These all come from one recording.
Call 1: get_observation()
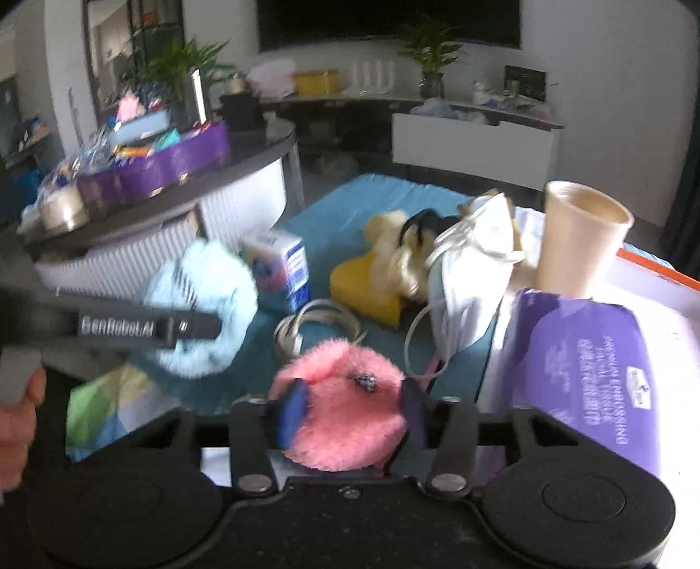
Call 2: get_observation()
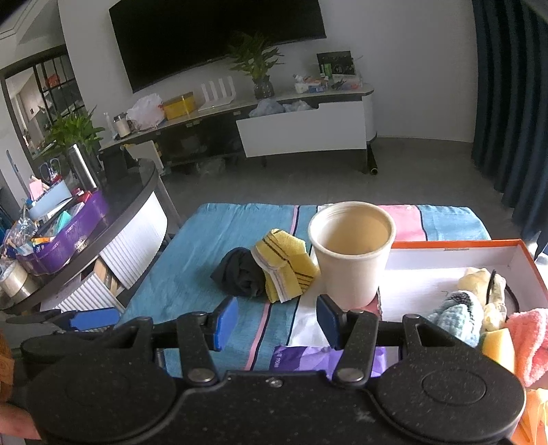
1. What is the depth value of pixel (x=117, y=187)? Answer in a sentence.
Pixel (x=117, y=187) lies at roughly 57.7cm from the camera.
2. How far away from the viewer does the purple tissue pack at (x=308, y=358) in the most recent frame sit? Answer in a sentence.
Seen from the camera, the purple tissue pack at (x=308, y=358) in the most recent frame lies at a depth of 16.4cm.
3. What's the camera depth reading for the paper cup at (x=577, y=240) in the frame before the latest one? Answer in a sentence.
The distance from the camera to the paper cup at (x=577, y=240) in the frame before the latest one is 20.1cm.
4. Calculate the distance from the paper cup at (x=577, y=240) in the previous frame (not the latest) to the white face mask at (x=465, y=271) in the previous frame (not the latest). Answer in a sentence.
The segment joining the paper cup at (x=577, y=240) in the previous frame (not the latest) and the white face mask at (x=465, y=271) in the previous frame (not the latest) has a length of 10.3cm.
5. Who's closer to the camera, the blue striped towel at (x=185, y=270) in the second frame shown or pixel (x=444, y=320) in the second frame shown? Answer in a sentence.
Depth-wise, of the blue striped towel at (x=185, y=270) in the second frame shown and pixel (x=444, y=320) in the second frame shown, the nearer is pixel (x=444, y=320) in the second frame shown.
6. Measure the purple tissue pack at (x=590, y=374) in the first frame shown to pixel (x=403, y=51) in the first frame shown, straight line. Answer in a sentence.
The purple tissue pack at (x=590, y=374) in the first frame shown and pixel (x=403, y=51) in the first frame shown sit about 129.6cm from each other.
